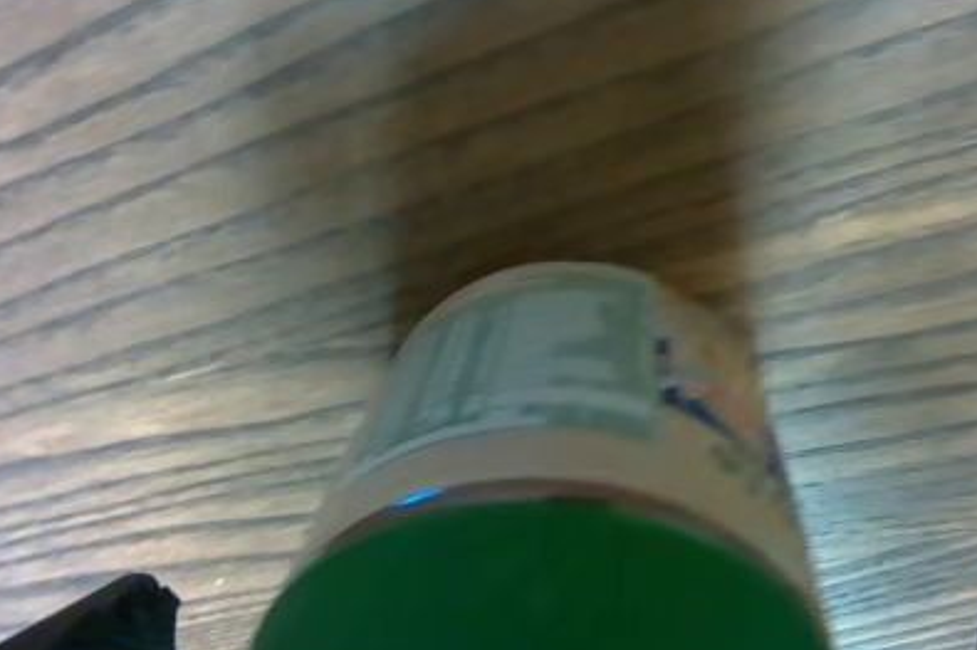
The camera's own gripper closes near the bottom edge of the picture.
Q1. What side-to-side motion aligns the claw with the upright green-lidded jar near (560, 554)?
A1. left by 0.3 cm

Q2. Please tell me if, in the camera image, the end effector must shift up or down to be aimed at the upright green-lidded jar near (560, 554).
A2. up

